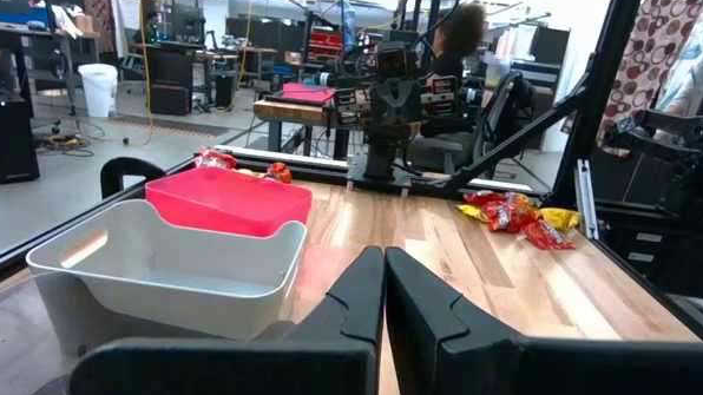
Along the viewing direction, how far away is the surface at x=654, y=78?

9.2 feet.

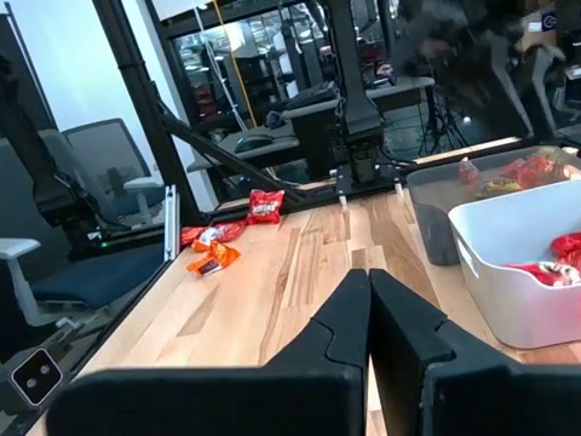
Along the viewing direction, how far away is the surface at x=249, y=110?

11.5 feet.

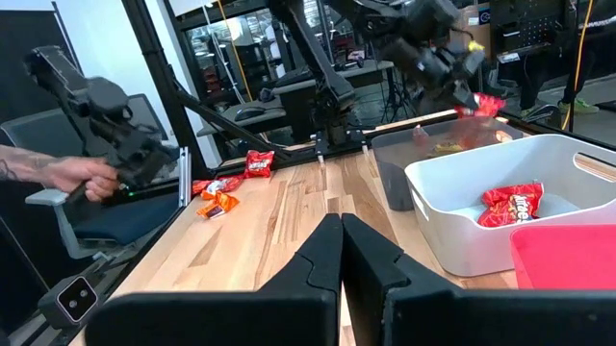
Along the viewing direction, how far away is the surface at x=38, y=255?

6.5 feet.

